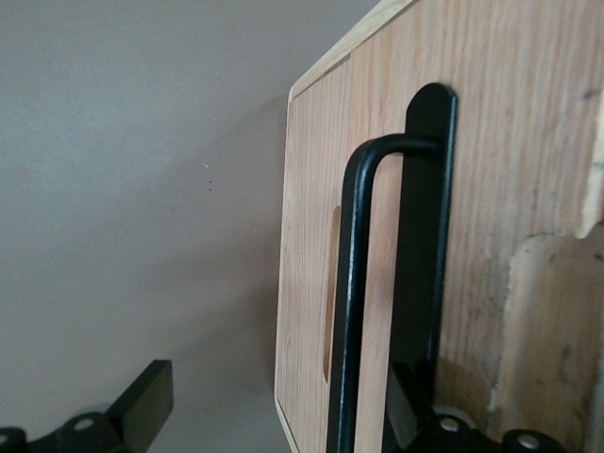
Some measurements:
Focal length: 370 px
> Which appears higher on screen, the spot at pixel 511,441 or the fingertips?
the fingertips
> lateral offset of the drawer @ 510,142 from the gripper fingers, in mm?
73 right
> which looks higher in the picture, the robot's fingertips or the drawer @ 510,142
the drawer @ 510,142
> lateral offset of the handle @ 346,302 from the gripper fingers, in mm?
28 right
